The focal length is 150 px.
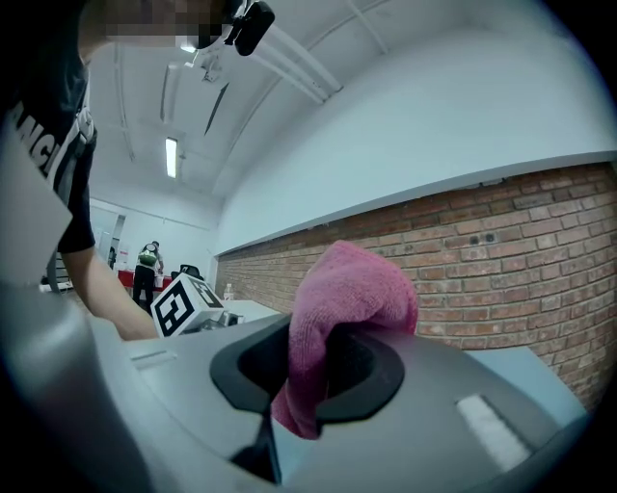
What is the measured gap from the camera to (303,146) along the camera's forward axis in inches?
48.75

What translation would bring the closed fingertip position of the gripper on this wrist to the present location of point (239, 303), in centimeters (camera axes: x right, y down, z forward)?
(-72.7, 56.9, 121.9)

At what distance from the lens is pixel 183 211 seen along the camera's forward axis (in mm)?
3171

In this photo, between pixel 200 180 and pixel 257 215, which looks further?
pixel 200 180

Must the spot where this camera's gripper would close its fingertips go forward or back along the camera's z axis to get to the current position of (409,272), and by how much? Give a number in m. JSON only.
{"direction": "forward", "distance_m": 0.463}

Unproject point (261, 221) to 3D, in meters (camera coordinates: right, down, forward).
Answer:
(-0.527, -0.222, 1.479)

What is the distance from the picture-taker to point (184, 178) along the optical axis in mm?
3038

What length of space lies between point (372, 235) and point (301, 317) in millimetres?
739

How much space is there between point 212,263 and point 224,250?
1349mm

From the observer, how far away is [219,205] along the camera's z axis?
3.743m

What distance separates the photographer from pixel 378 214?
735 mm

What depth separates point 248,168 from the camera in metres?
2.671

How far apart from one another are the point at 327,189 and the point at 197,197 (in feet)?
14.189

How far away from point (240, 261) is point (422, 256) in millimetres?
2264

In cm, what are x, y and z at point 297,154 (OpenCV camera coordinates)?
(-13.8, -85.7, 127.5)

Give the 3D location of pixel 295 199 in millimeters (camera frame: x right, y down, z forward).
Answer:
(-126, -337, 1102)

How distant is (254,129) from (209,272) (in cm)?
346.7

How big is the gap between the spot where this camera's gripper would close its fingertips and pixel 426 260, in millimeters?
654

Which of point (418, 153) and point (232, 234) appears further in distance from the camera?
point (232, 234)

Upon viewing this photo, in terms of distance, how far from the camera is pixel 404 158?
0.551 m

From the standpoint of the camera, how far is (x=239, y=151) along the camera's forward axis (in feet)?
7.702

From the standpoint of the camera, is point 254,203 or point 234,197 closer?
point 254,203

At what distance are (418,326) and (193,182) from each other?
16.692 ft

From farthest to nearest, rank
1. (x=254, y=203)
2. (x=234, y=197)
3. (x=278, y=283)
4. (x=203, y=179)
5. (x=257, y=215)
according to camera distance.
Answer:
(x=203, y=179) > (x=234, y=197) > (x=254, y=203) > (x=257, y=215) > (x=278, y=283)

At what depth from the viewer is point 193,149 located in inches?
86.74

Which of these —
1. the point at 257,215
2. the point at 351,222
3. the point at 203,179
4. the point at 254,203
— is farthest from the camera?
the point at 203,179

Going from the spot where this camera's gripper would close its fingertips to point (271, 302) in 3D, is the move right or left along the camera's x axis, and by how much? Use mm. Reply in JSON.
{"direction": "left", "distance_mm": 373}
